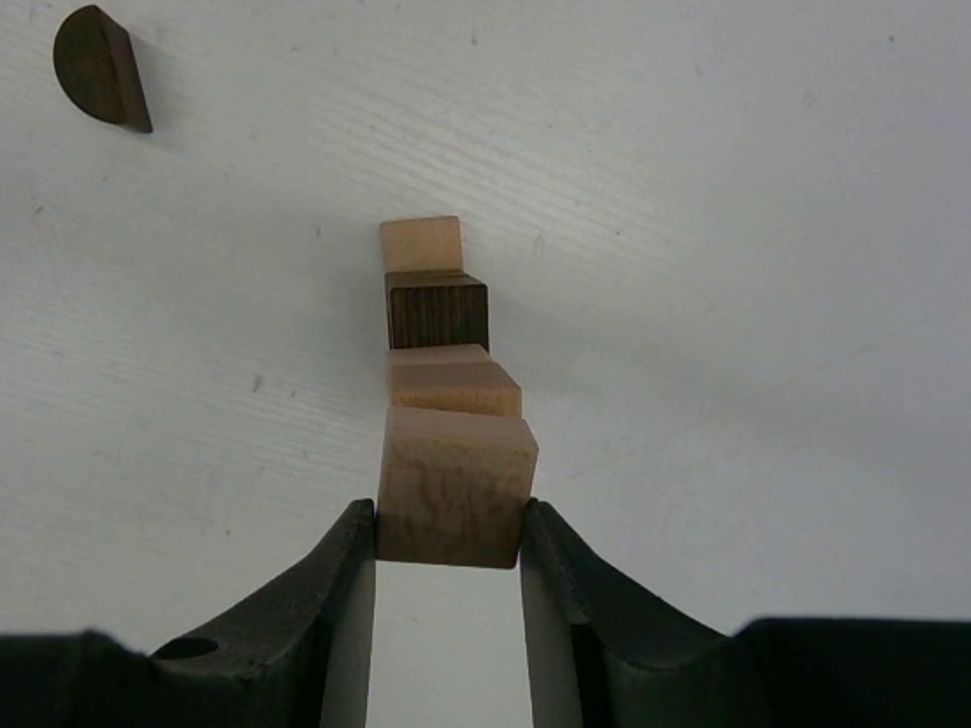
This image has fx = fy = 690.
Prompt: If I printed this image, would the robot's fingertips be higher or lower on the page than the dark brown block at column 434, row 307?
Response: lower

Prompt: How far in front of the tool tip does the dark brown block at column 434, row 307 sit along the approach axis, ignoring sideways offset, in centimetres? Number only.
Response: 7.6

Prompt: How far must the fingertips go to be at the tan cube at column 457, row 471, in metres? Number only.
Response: 0.012

